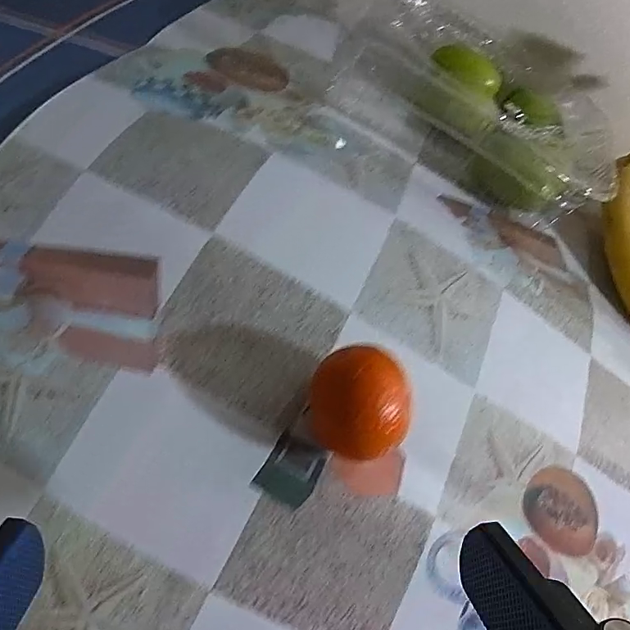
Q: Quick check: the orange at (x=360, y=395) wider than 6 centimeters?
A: No.
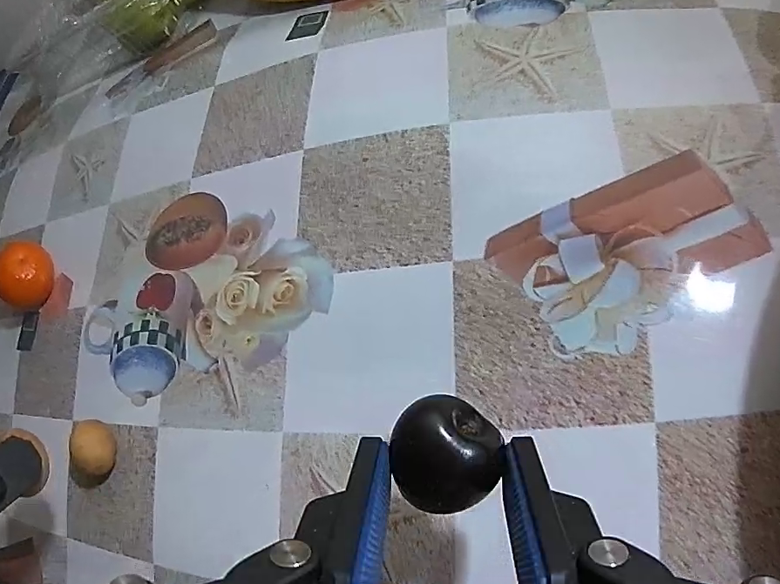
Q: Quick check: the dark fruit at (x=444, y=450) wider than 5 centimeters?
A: No.
